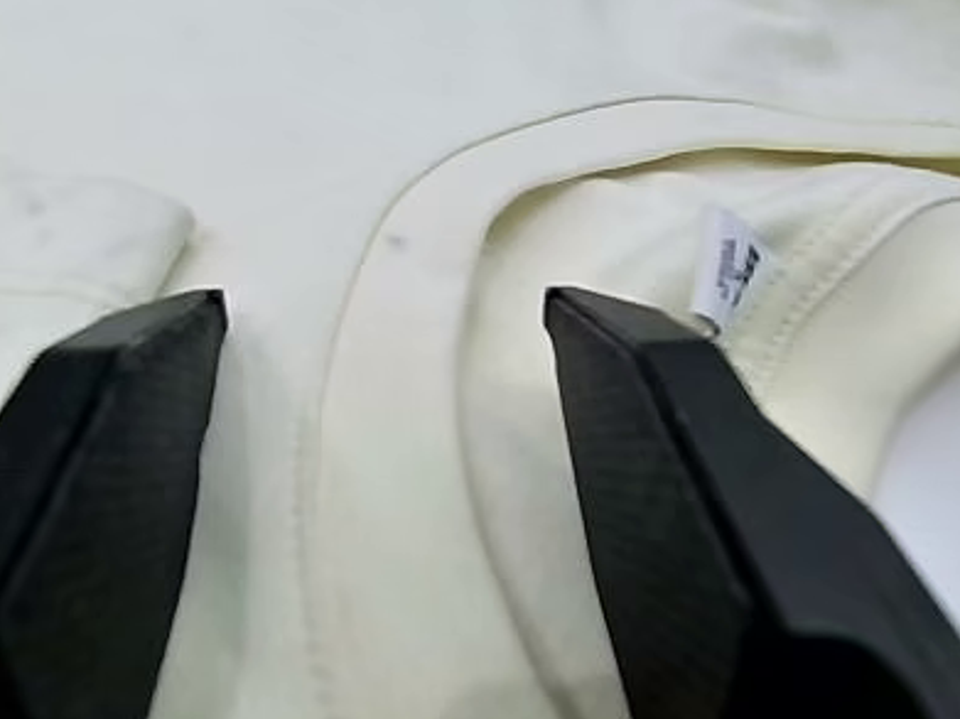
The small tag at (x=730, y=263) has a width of 1.0 cm.
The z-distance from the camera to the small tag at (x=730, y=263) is 11.8 cm.
